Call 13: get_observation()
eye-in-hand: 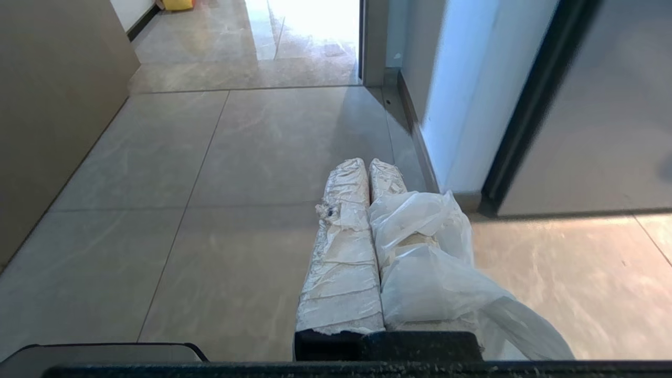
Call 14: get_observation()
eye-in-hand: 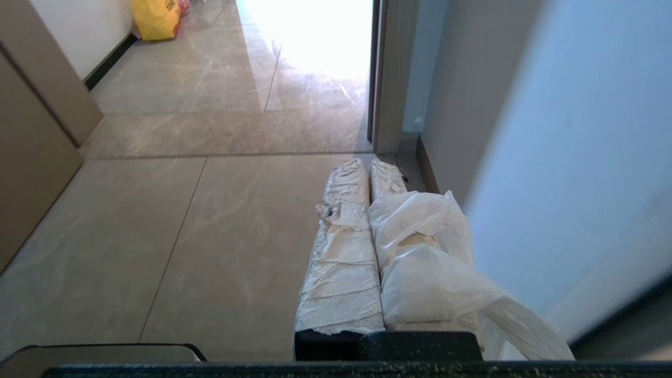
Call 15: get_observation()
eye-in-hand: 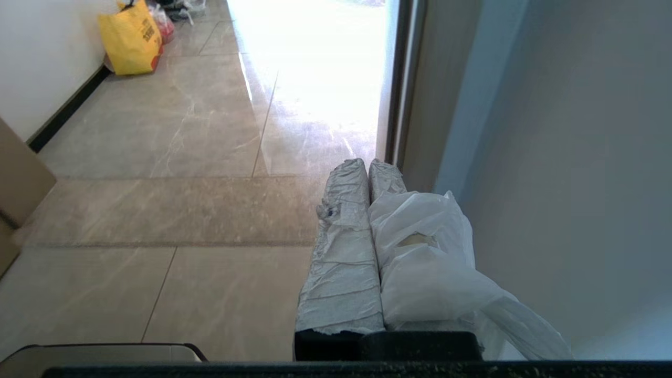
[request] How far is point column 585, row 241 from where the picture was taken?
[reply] Approximately 14.5 inches.
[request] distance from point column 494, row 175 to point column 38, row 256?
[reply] Approximately 43.7 inches.
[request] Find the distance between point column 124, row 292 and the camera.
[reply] Approximately 31.8 inches.
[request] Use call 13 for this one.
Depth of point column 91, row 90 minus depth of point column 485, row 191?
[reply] Approximately 10.9 inches.
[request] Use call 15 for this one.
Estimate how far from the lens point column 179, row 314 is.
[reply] Approximately 30.2 inches.
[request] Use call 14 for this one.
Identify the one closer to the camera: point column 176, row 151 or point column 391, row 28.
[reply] Point column 391, row 28.
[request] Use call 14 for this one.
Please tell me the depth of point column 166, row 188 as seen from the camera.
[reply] Approximately 40.7 inches.
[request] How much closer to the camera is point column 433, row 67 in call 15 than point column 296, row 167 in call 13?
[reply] 21.9 inches.
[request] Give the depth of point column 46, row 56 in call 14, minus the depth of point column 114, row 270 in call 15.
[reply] 7.4 inches.
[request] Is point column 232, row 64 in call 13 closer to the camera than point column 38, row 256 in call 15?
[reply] Nope.
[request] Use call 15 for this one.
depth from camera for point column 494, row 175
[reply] Approximately 22.7 inches.
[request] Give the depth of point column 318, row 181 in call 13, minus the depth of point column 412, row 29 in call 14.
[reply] 8.2 inches.
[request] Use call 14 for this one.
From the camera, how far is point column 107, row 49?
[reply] Approximately 61.7 inches.
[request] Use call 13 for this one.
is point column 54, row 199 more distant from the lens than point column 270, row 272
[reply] Yep.
